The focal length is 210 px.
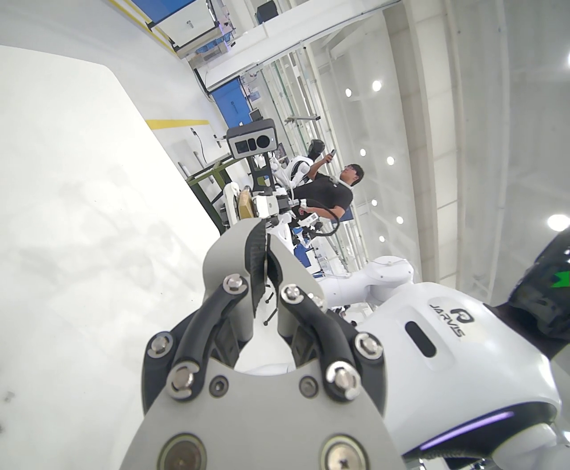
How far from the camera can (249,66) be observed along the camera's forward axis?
14.756 feet

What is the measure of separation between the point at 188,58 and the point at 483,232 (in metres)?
7.10

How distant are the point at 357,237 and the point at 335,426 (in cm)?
666.1

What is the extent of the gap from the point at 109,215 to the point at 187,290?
0.22 metres

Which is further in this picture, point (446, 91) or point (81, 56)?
point (446, 91)

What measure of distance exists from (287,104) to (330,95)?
1.15 meters

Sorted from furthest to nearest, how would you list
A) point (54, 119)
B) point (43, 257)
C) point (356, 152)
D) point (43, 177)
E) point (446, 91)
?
point (356, 152) > point (446, 91) > point (54, 119) > point (43, 177) > point (43, 257)

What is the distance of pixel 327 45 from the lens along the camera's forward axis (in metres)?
4.74

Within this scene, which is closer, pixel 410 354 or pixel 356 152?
pixel 410 354

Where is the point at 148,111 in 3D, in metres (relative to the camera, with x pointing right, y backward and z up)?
(-1.250, -2.141, 1.312)

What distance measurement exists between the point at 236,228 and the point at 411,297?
44.9 centimetres

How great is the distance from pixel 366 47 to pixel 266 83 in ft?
8.19

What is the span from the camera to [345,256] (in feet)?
19.87

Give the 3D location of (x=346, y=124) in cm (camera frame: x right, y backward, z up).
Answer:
(205.8, -556.4, 301.6)

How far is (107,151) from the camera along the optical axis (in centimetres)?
41.0

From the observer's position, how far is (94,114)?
411 millimetres

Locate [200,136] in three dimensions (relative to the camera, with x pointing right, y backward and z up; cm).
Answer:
(-114.0, -346.8, 166.3)

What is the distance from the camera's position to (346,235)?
616.5cm

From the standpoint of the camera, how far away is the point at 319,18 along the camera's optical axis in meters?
3.77

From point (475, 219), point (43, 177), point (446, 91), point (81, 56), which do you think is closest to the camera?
point (43, 177)

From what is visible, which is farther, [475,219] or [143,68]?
[475,219]

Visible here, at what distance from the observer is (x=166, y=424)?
49 millimetres

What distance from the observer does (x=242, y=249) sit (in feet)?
0.35
